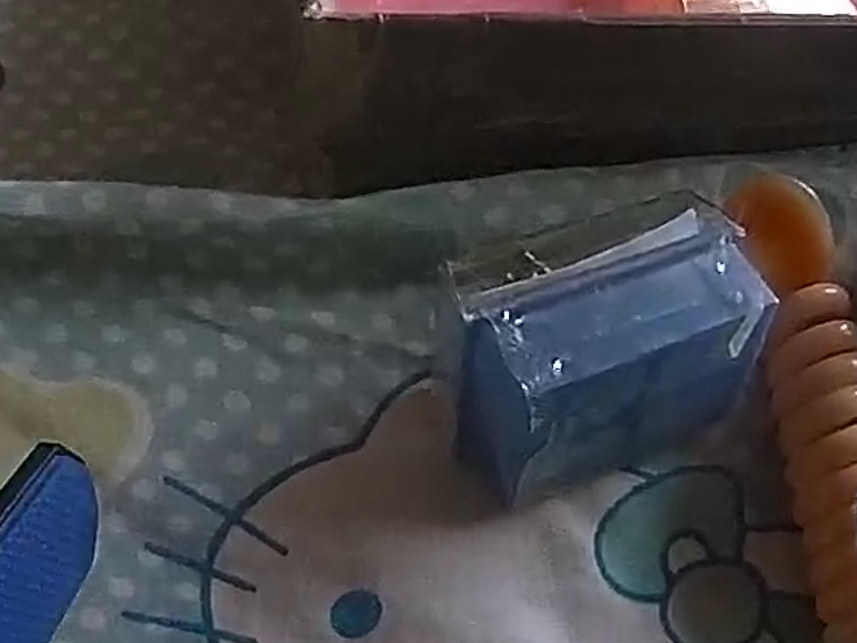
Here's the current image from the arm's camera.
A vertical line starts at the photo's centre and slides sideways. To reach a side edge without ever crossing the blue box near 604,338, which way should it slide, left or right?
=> left
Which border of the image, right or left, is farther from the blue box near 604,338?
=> left
